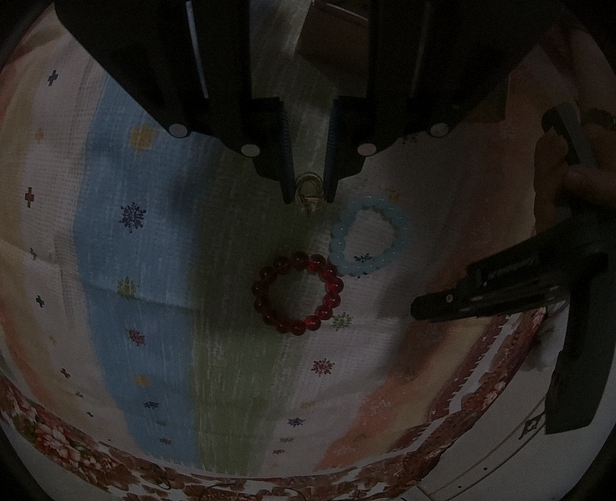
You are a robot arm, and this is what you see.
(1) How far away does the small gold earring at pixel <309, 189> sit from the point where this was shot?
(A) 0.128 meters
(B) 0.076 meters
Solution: A
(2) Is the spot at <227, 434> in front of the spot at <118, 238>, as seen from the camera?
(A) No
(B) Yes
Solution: A
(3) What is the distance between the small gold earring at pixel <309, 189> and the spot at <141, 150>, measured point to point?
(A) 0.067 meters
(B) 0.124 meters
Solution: B
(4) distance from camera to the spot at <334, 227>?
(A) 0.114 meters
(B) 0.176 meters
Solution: B
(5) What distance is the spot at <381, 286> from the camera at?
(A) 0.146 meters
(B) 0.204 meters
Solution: B
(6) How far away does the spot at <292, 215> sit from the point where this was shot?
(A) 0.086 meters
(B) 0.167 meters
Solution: B
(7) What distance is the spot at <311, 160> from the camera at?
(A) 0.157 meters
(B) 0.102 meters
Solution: A
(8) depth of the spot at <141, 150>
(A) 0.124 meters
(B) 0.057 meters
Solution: A
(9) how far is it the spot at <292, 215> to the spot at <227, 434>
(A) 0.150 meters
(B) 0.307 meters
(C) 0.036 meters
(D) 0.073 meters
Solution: B
